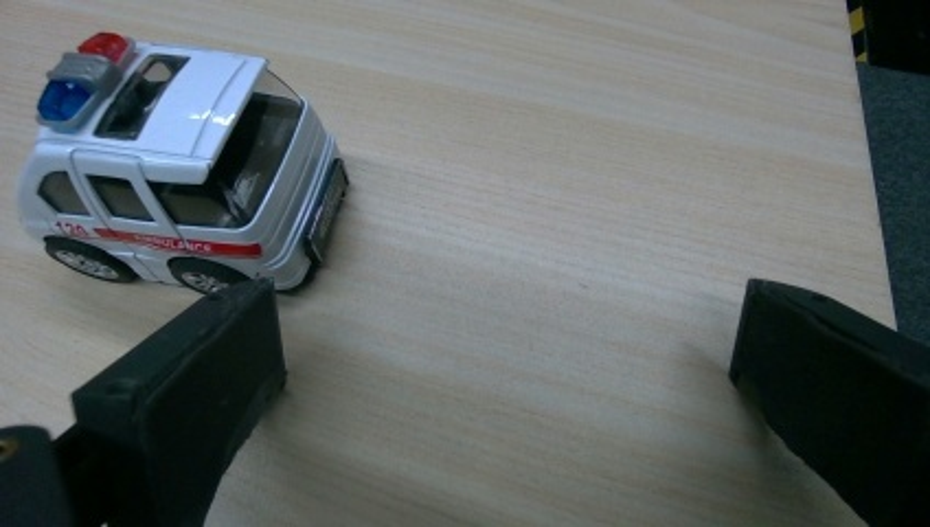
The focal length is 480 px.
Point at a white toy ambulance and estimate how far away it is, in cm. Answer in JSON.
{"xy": [174, 165], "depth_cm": 7.6}
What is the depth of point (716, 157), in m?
0.12
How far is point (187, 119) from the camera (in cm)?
7.8
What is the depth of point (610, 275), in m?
0.11
